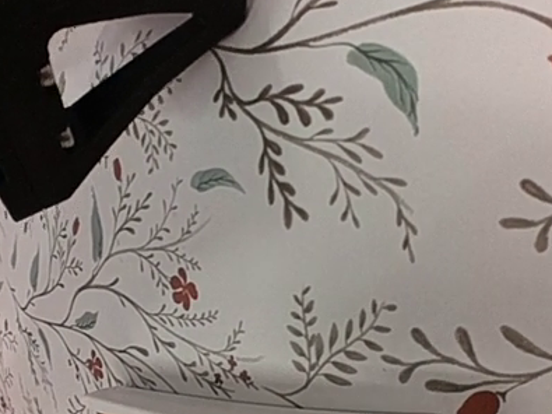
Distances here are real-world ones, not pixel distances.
(1) How far is pixel (324,172) from pixel (454,113)? Tell me briefly.
Solution: The distance is about 0.036 m.
(2) Work out which of pixel (160,286) and pixel (88,30) is closer to the camera. Tell me briefly.
Solution: Pixel (160,286) is the nearer one.
(3) Tell me the distance from the viewpoint to pixel (454,113). Tell me briefly.
Solution: That's 0.095 m.
(4) Is pixel (531,230) nearer than 0.1 m to the camera or not?
Solution: yes
(5) Distance from pixel (291,172) to pixel (160,286)? Tell me briefly.
Solution: Around 0.072 m, point to point.
(6) What's the depth of pixel (324,172) in this frame? Tell me briefly.
Solution: It's roughly 0.118 m from the lens.
(7) Could you work out the distance between pixel (373,214) and pixel (531,230)? Tell me briefly.
Solution: approx 0.037 m
